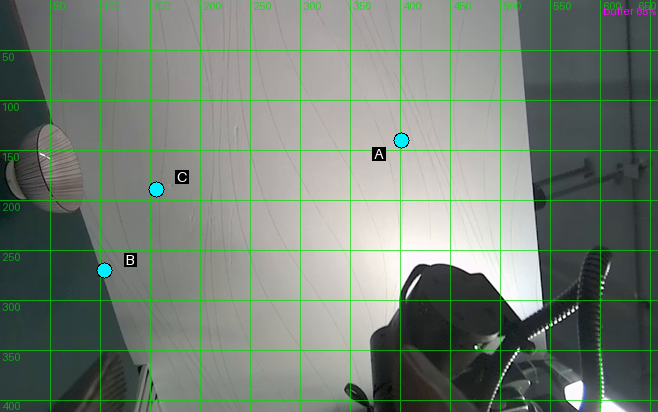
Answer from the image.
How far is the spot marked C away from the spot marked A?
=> 19.9 in
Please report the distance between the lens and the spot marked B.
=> 25.6 in
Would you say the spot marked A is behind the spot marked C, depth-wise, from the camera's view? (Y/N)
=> Y
